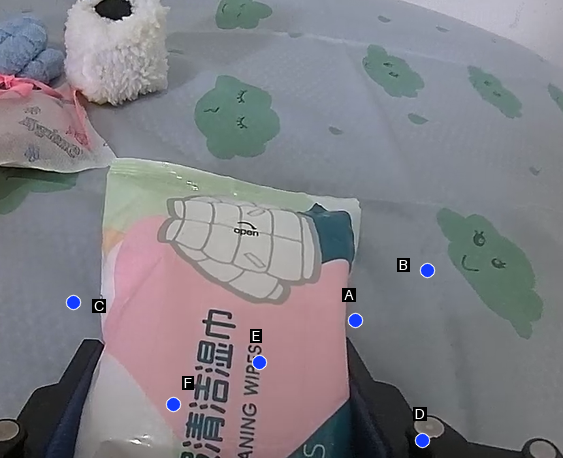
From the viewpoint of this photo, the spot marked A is 14.0 centimeters away.
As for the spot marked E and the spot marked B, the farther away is the spot marked B.
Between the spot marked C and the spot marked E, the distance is 7.5 centimeters.
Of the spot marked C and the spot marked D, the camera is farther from the spot marked C.
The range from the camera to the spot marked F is 8.2 centimeters.
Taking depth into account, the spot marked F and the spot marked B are 11.3 centimeters apart.
